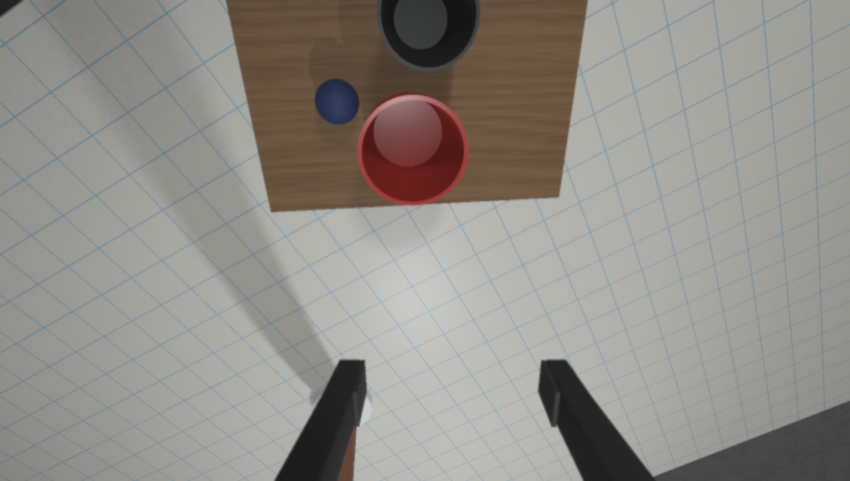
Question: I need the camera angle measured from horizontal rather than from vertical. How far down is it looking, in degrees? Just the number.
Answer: 62

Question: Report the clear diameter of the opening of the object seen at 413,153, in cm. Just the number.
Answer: 9.2

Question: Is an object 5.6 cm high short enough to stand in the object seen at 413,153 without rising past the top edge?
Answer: yes

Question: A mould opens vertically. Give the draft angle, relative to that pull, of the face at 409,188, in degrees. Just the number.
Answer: 4

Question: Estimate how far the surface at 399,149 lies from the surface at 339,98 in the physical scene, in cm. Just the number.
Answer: 9.0

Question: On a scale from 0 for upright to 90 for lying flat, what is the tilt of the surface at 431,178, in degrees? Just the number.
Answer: 6

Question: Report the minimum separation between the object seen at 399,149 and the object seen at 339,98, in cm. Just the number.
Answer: 1.3

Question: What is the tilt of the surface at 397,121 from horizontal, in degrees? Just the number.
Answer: 0

